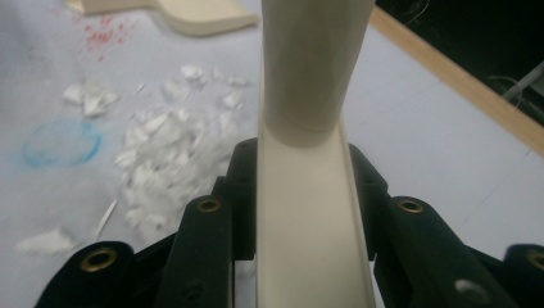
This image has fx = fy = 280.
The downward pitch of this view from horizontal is 53°.
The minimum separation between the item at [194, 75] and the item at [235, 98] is 0.9in.
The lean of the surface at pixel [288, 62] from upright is 4°.
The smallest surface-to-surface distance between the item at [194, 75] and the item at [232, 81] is 0.8in.
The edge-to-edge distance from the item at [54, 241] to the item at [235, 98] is 5.9in.
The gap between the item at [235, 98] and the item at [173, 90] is 1.1in.
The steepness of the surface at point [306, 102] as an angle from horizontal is 88°.
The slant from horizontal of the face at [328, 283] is 10°.
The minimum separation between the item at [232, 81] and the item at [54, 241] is 6.9in.
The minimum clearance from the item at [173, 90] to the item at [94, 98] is 1.4in.
